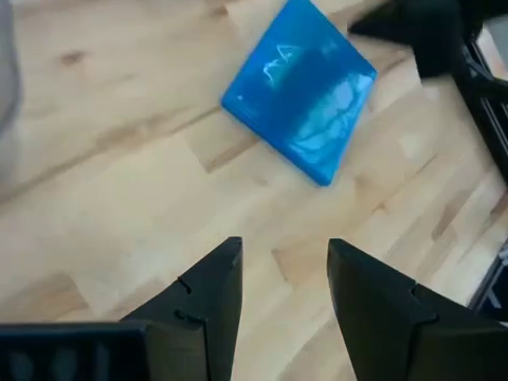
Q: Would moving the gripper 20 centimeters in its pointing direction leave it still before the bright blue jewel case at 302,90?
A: yes
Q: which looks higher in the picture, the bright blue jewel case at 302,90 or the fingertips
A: the bright blue jewel case at 302,90
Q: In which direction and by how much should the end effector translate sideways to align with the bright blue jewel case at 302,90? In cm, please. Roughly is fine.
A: right by 4 centimeters
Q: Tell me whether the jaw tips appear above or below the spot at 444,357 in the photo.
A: above
